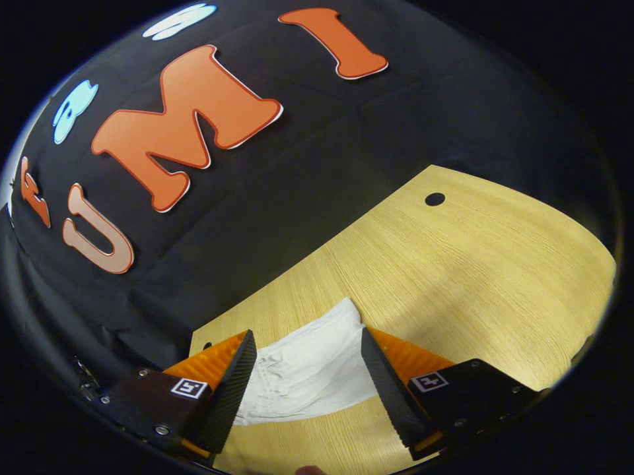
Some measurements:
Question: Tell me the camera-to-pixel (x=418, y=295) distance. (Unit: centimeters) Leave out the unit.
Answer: 33.1

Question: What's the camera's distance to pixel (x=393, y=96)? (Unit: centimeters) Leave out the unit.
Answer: 38.5

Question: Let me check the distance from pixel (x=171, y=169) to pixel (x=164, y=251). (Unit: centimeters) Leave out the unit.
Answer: 25.5

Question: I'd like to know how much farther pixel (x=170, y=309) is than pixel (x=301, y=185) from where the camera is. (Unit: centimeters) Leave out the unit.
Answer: 11.9

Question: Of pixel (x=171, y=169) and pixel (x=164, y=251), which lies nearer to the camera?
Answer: pixel (x=171, y=169)

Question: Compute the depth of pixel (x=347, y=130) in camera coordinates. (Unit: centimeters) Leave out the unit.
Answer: 41.9

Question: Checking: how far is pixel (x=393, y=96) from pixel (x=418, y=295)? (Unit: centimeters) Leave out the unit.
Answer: 51.3

